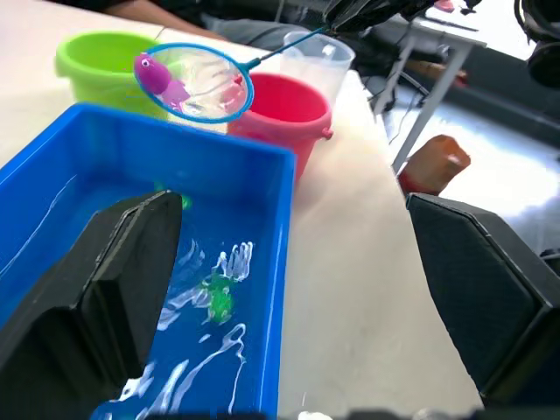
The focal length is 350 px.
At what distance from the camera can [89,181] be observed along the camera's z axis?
0.978ft

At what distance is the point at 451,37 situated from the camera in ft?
3.576

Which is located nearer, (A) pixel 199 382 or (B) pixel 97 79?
(A) pixel 199 382

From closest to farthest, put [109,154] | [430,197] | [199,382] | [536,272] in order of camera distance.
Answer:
1. [536,272]
2. [430,197]
3. [199,382]
4. [109,154]

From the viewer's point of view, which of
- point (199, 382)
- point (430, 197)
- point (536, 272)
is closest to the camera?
point (536, 272)

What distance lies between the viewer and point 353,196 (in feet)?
1.373

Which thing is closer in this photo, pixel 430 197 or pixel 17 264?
pixel 430 197

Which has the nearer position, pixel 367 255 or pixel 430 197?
pixel 430 197

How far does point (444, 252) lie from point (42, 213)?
27.4 centimetres

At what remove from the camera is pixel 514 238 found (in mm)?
67

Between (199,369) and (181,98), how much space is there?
182 mm

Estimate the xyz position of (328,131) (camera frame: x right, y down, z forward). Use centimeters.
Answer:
(5.2, -8.2, 36.3)

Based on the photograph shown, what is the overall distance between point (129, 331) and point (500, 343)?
0.069 m

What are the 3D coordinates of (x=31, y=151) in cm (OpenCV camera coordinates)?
(-17.0, -3.9, 23.4)

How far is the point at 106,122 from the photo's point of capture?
28.8 centimetres

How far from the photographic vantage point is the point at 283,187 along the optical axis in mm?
270

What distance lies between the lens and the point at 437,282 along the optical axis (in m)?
0.086

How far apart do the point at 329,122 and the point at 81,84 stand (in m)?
0.244

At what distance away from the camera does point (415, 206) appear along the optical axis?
0.097m

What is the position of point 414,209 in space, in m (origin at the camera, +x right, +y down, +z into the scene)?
(0.038, 0.000, 0.097)

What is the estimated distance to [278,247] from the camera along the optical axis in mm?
225

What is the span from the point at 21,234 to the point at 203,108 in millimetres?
152

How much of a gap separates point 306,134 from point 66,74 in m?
0.235
